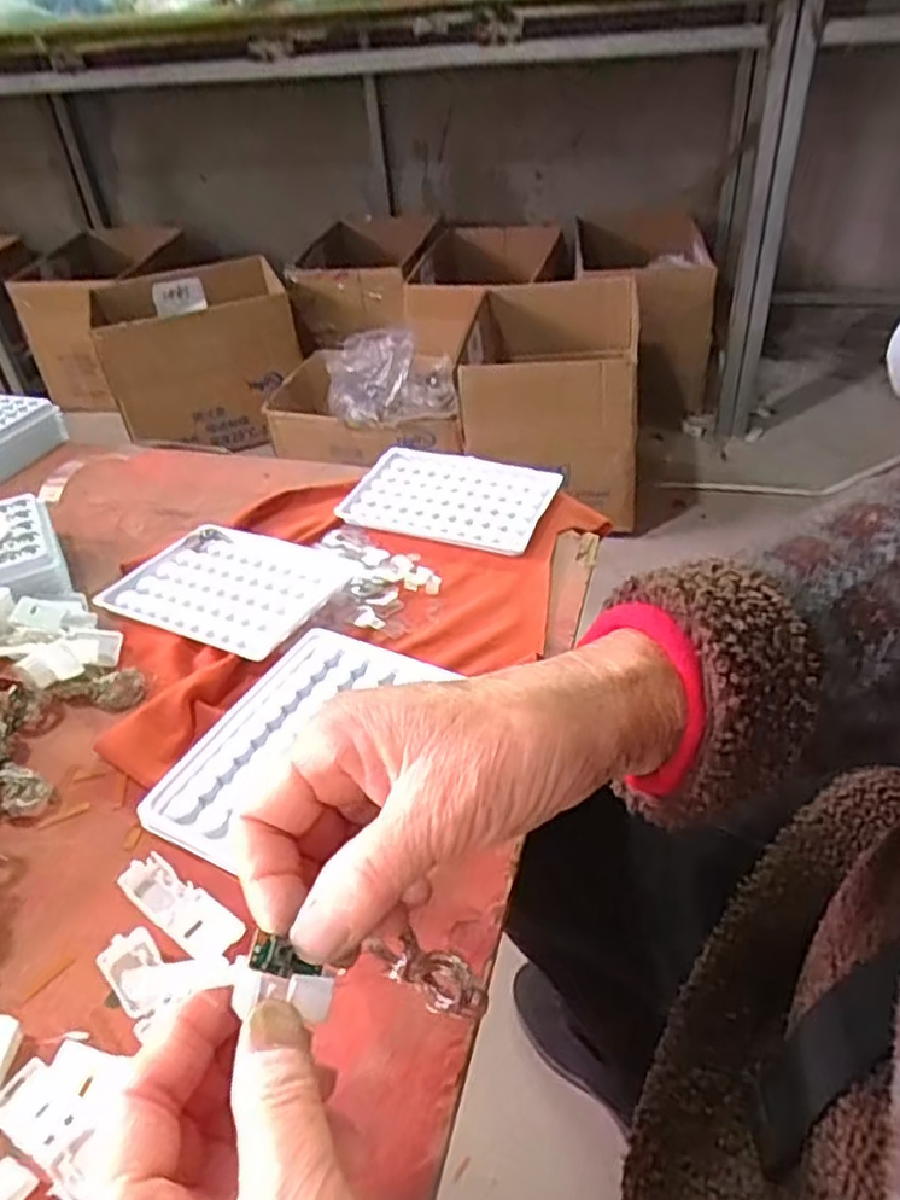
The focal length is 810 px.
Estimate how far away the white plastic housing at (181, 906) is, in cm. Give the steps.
Edges: (128, 866), (229, 950)
True size ≈ 5.1 cm
Apparent size = √((229 − 128)² + (950 − 866)²) = 131 px
Depth = focal length × true size ÷ apparent size = 810 × 5.1 ÷ 131 = 31.5 cm
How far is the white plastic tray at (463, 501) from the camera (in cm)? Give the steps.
Edges: (360, 480), (543, 517)
True size ≈ 12.3 cm
Apparent size = √((543 − 360)² + (517 − 480)²) = 187 px
Depth = focal length × true size ÷ apparent size = 810 × 12.3 ÷ 187 = 53.3 cm
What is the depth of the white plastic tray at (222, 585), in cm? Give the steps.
Edges: (93, 602), (351, 568)
True size ≈ 15.2 cm
Apparent size = √((351 − 93)² + (602 − 568)²) = 260 px
Depth = focal length × true size ÷ apparent size = 810 × 15.2 ÷ 260 = 47.4 cm
